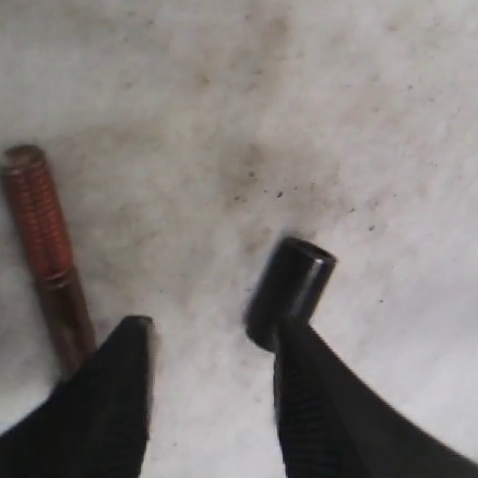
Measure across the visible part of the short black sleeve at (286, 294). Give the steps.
Real span ≈ 3.6 cm
Edge pixels: (261, 348), (311, 243)
Span in the image = √((311 - 261)² + (348 - 243)²) = 116 px
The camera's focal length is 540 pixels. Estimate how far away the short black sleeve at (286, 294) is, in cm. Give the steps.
Distance = focal length × real span / span in the image = 540 × 3.6 / 116 = 16.8 cm
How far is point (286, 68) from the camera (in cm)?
14.3
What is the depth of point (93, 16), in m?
0.106
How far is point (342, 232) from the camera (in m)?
0.190
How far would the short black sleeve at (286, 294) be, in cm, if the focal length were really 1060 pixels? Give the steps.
Distance = focal length × real span / span in the image = 1060 × 3.6 / 116 = 32.9 cm
